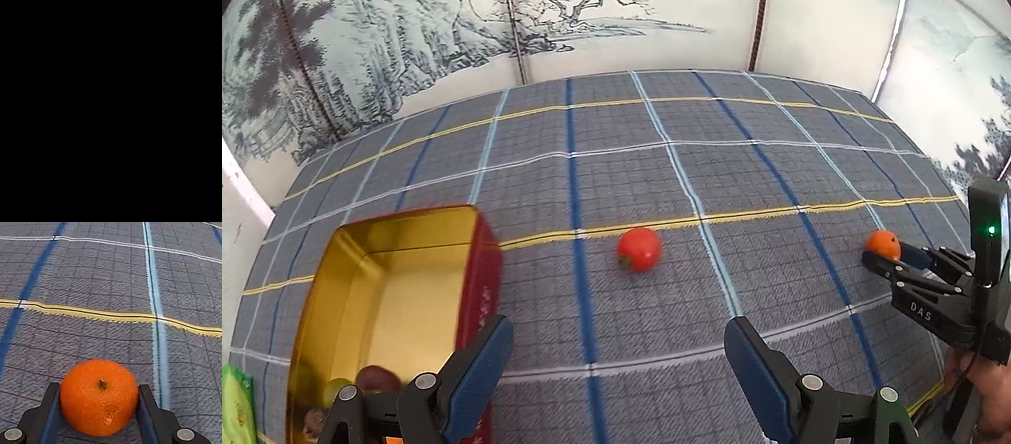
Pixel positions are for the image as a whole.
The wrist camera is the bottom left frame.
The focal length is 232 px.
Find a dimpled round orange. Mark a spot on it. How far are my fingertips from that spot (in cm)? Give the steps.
Where the fingertips would meet: pixel (100, 394), depth ≈ 12.9 cm
Dimpled round orange: pixel (99, 396), depth ≈ 9.7 cm
Ahead = object depth − fingertip depth = 9.7 − 12.9 = -3.2 cm
Right of the fingertips ≈ -0.1 cm
Down from the fingertips ≈ -0.8 cm
Straight-line distance = √(ahead² + right² + down²) = √((-3.2)² + (-0.1)² + (-0.8)²) = 3.3 cm
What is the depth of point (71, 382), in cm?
10.5
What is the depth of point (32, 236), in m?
0.245
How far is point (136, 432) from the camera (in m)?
0.113
